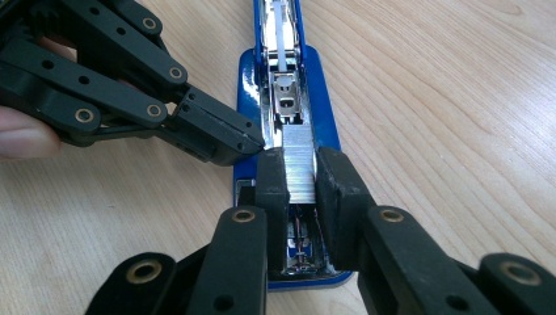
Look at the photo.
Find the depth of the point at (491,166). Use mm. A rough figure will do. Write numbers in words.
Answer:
One hundred fifty-four millimetres.
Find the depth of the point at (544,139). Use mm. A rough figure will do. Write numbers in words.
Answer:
One hundred sixty millimetres.
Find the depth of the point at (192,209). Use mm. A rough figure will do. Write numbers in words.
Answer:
One hundred forty-six millimetres.
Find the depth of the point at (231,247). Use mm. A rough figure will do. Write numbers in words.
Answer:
Fifty-nine millimetres.
